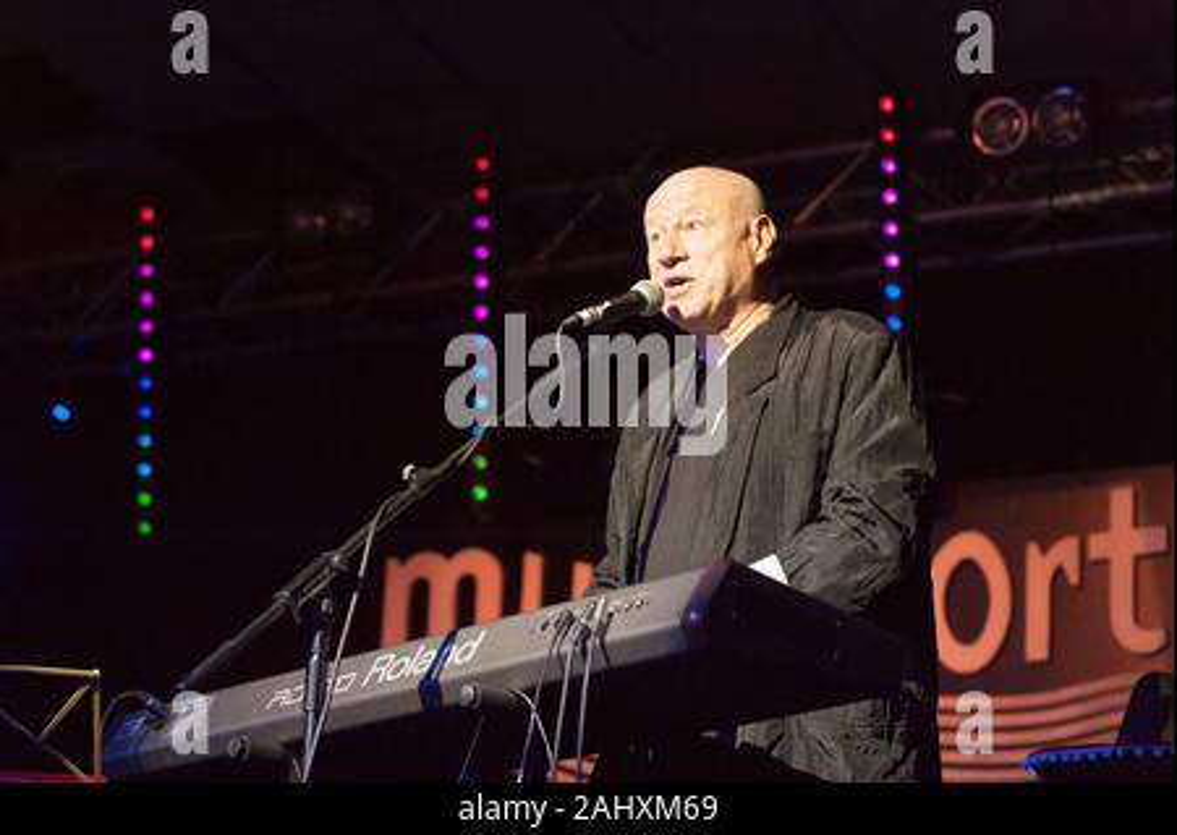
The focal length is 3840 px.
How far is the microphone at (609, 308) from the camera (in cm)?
578.1
